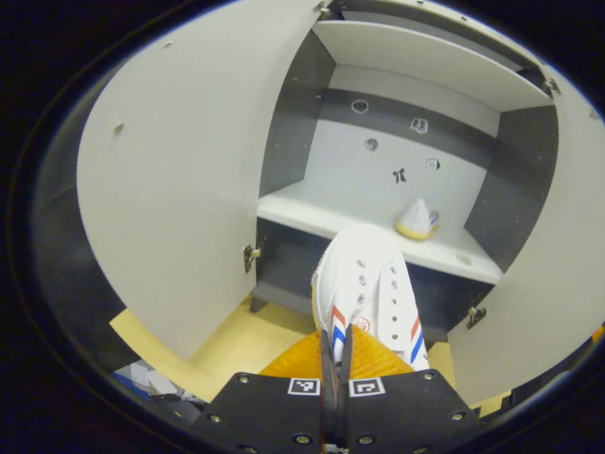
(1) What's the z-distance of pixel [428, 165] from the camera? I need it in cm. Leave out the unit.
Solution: 38.0
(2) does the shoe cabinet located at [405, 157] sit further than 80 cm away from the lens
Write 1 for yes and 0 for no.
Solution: 0
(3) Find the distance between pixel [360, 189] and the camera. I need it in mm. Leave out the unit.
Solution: 466
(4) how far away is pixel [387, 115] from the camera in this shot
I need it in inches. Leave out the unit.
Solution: 14.5
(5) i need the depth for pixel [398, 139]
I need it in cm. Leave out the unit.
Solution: 38.4
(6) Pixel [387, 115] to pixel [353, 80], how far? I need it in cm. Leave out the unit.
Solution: 13.6
